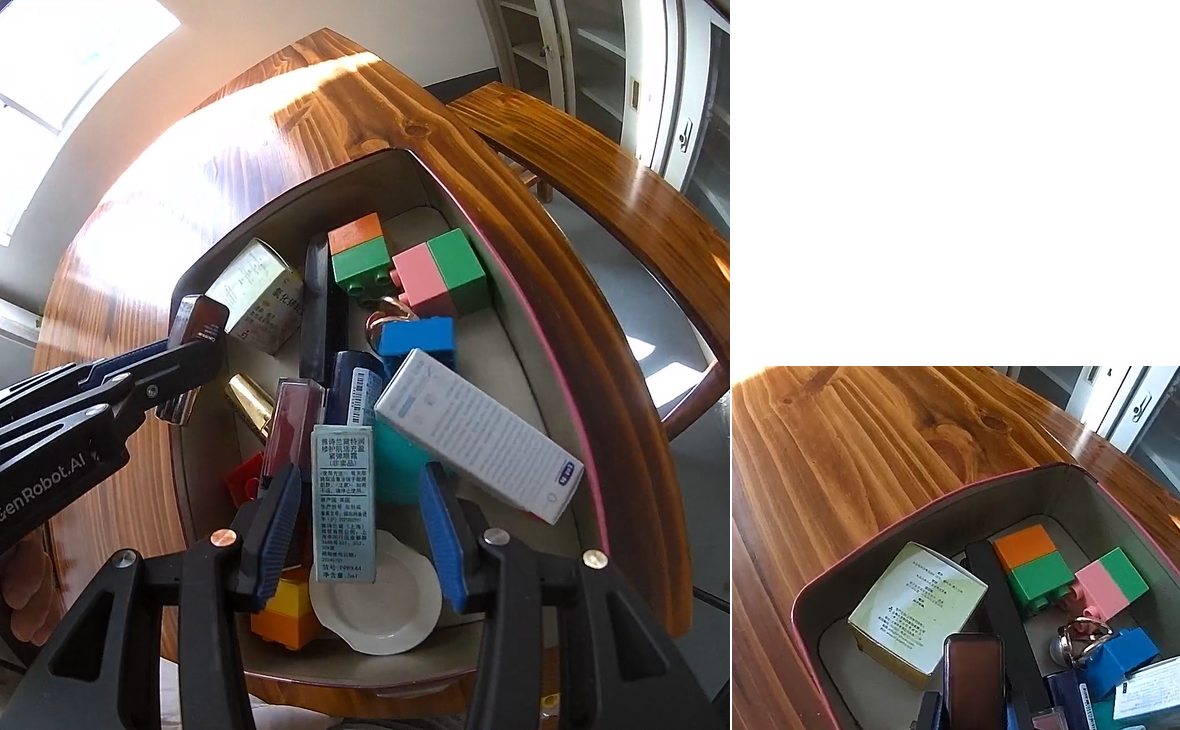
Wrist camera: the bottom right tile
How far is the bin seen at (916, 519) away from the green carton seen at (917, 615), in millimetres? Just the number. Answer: 46
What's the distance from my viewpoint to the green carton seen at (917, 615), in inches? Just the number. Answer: 6
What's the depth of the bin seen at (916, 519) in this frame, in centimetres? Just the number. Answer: 17
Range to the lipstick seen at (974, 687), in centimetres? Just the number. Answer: 11
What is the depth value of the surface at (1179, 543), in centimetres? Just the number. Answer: 64
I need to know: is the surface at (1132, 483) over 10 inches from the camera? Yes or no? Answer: Yes
